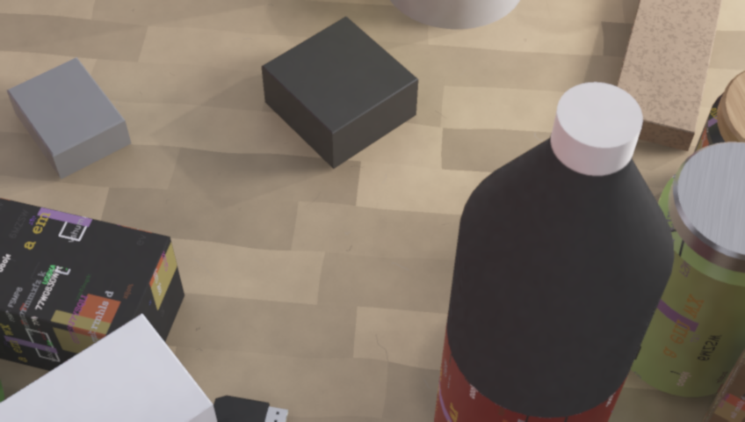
Q: i need the depth for the bottle located at (x=556, y=272)
A: 421 mm
Q: i need the depth for the box located at (x=340, y=90)
A: 757 mm
Q: i need the depth for the block located at (x=69, y=117)
A: 758 mm
